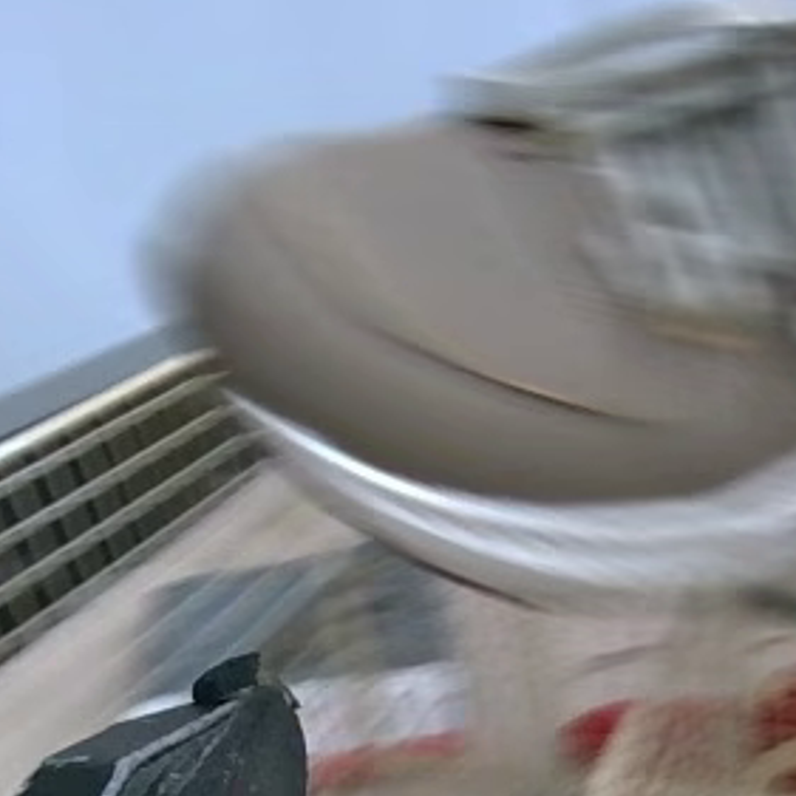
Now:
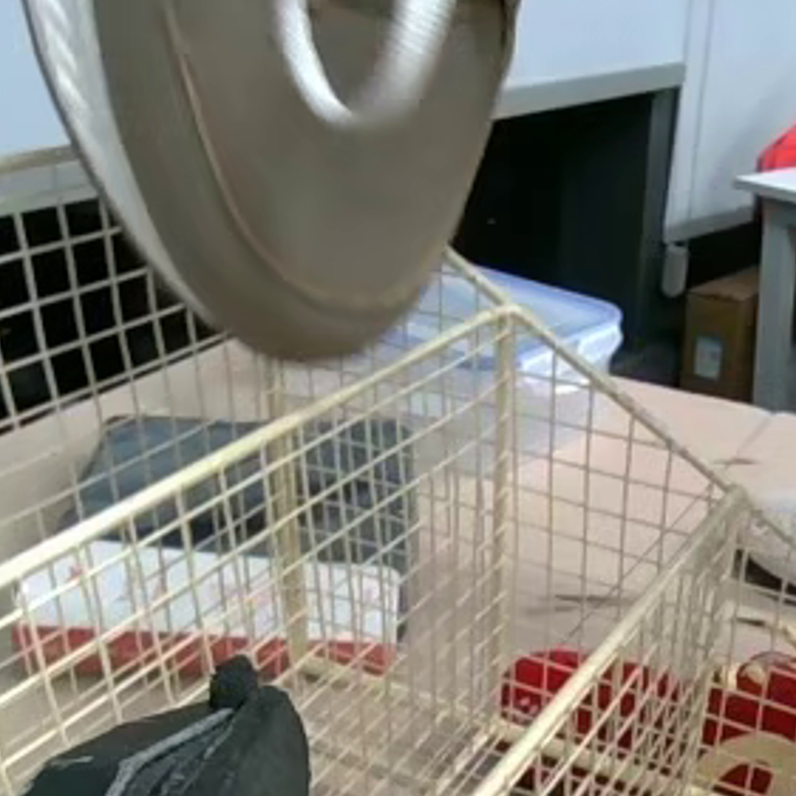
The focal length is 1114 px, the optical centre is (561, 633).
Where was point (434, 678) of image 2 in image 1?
[499, 755]
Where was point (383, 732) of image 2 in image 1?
out of view
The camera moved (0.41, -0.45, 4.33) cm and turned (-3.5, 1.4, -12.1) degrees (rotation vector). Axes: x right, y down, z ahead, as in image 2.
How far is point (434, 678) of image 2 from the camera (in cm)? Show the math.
Match in image 1: (499, 755)
Lens distortion: small
Corrected for the turn = (499, 755) rotated by (3.5, -1.4, 12.1) degrees = (455, 669)
Shift in x = 455 - 434 = 21 px
Pixels from centre = 455 - 561 = -106 px
Depth = (focal length * move right - pixels from centre * move ahead) / shift = (1114 * 0.41 - (-106) * 4.33) / 21 = (456.74 - (-458.98)) / 21 = 915.72 / 21 = 43.6 cm
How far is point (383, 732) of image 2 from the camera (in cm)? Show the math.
Match in image 1: out of view, so can't triangulate
Depth by eye ~ 41.2 cm
